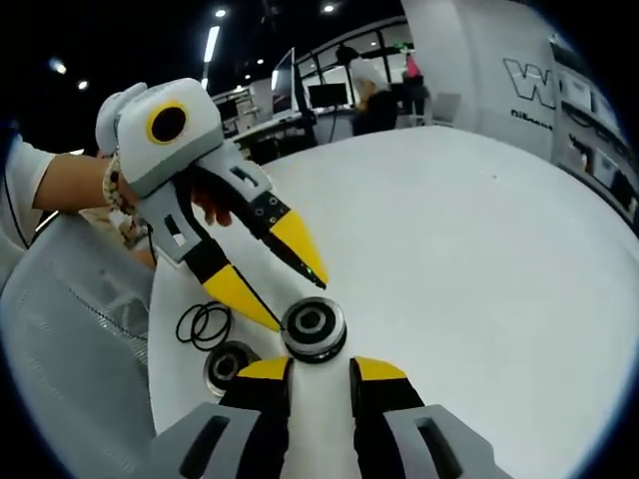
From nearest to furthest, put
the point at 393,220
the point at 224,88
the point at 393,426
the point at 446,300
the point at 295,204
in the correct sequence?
1. the point at 393,426
2. the point at 446,300
3. the point at 393,220
4. the point at 295,204
5. the point at 224,88

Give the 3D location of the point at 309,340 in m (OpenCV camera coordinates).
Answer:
(-0.008, 0.052, 0.118)

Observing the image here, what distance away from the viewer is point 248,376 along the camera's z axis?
80mm

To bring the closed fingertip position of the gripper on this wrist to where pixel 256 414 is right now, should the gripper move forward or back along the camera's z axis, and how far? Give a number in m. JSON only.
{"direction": "back", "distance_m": 0.071}

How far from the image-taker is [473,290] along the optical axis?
13.7cm

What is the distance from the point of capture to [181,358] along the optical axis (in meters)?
0.134

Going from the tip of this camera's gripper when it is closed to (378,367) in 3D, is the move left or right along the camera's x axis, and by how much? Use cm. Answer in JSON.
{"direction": "right", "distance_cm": 2.1}

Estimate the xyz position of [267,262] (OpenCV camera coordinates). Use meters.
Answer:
(-0.056, 0.009, 0.210)

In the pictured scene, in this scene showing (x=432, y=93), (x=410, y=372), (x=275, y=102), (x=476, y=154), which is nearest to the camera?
(x=410, y=372)

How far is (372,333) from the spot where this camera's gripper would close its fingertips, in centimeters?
3.2

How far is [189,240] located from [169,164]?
5.2cm

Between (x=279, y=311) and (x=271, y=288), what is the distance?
28mm

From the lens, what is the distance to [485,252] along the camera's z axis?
0.163 meters

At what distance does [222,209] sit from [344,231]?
0.129 metres

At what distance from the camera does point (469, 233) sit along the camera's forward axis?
0.618ft

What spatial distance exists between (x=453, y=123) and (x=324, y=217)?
6.589 feet

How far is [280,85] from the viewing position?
1.871 ft

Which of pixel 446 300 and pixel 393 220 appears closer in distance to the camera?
pixel 446 300

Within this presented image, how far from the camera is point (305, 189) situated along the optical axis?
33.6 centimetres

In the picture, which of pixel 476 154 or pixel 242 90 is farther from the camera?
pixel 242 90

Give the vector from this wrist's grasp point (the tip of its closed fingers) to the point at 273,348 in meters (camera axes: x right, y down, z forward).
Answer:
(-0.039, 0.006, 0.011)

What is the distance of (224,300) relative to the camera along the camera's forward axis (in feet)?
0.339

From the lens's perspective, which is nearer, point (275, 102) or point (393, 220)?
point (393, 220)

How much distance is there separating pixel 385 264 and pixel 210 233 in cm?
25.5

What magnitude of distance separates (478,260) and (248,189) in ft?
0.666

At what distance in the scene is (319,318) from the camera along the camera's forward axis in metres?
0.128

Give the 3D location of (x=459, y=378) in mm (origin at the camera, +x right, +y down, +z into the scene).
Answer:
(85, 77, 93)
